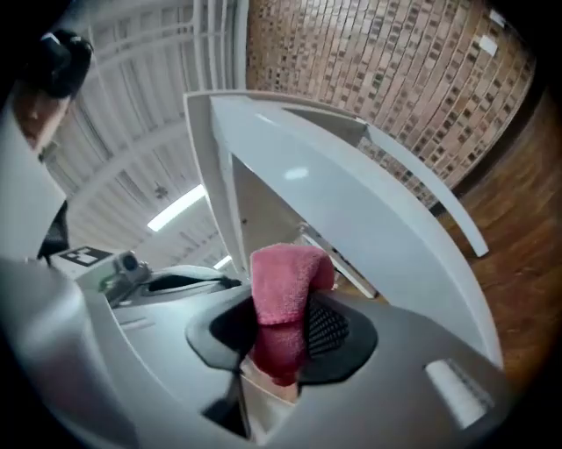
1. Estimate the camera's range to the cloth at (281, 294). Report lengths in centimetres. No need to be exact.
approx. 7 centimetres
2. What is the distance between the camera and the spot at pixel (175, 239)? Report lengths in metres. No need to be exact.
approx. 2.80 metres
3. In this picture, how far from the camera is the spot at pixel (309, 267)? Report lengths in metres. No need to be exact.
approx. 0.08 metres
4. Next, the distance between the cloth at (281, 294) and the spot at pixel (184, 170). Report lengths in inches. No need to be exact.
approx. 111 inches
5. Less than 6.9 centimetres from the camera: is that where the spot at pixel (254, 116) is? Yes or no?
no
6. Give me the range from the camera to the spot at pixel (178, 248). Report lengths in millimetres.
approx. 3067 millimetres
